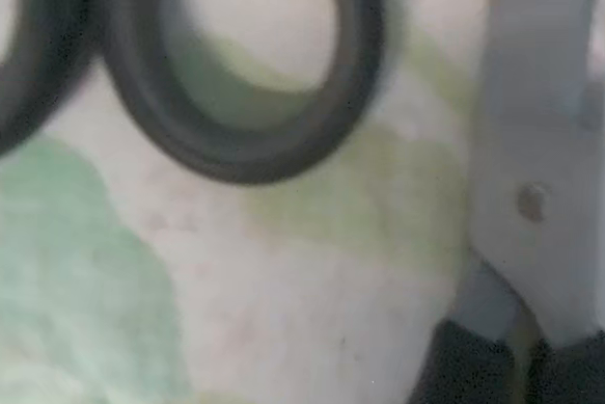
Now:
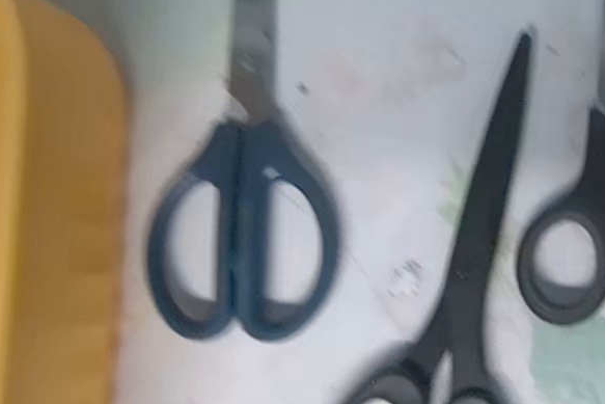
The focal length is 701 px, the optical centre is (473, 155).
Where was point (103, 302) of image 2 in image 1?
out of view
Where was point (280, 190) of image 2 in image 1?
out of view
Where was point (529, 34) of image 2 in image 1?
out of view
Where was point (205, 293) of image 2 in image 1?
out of view
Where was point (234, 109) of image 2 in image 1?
out of view
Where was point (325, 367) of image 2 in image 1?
out of view
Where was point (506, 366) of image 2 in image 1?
out of view
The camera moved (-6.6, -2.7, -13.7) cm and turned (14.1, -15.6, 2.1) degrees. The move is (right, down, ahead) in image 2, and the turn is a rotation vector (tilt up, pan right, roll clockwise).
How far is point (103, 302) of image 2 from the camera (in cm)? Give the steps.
Same point in image 1: out of view, so can't triangulate
Depth ≈ 24.0 cm
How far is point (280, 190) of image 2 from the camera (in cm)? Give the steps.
Same point in image 1: out of view, so can't triangulate
Depth ≈ 24.9 cm
